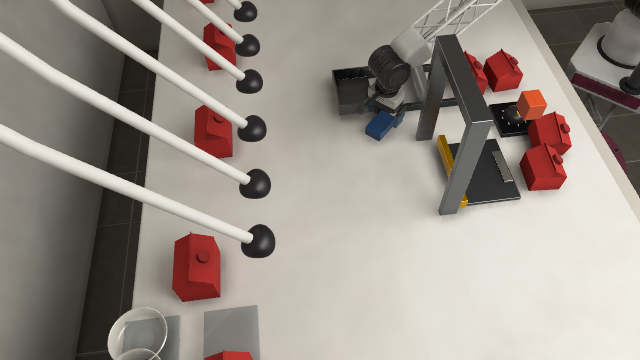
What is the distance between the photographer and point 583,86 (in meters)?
1.823

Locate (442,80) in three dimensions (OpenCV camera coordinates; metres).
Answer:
(0.329, -0.267, 1.281)

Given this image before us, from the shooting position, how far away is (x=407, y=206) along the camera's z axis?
53.38 inches

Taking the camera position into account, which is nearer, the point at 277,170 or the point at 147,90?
the point at 277,170

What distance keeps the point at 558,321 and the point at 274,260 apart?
2.363ft

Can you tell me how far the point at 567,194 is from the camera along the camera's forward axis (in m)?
1.362

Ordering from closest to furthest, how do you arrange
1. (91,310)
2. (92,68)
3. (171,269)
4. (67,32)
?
1. (171,269)
2. (91,310)
3. (67,32)
4. (92,68)

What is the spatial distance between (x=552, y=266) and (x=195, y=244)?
91.5 cm

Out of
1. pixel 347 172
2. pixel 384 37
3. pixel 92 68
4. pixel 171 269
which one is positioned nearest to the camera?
pixel 171 269

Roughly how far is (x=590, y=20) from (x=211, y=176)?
2.769 metres

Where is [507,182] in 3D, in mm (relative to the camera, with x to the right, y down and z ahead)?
(540, 7, 1377)

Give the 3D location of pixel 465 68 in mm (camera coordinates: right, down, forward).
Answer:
(338, -259, 1109)

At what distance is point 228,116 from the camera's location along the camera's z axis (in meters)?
1.136

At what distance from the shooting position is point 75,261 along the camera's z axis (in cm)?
202.9

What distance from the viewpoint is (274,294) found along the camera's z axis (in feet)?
4.002

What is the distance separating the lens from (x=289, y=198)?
4.541ft

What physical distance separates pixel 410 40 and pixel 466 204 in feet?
1.543

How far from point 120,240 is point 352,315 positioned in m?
1.459

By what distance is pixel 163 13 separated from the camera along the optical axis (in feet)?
3.548

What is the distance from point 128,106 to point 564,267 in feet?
7.767

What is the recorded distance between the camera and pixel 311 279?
124.0 centimetres

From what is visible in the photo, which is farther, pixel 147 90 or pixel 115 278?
pixel 147 90

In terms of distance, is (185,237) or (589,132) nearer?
(185,237)
